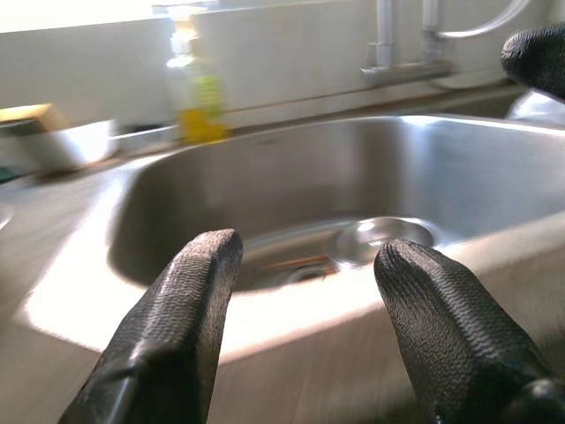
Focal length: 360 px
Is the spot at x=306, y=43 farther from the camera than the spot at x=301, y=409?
Yes
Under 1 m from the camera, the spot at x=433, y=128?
Yes
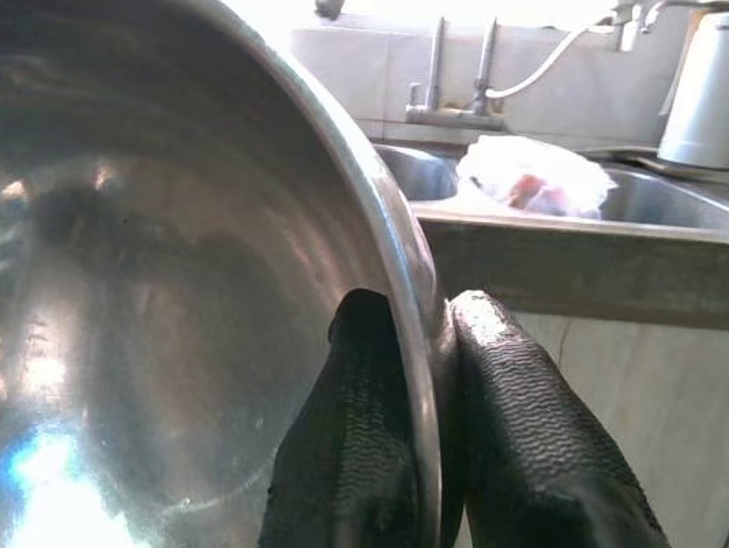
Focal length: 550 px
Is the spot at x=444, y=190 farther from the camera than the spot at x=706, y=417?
Yes
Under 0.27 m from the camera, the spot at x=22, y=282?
Yes
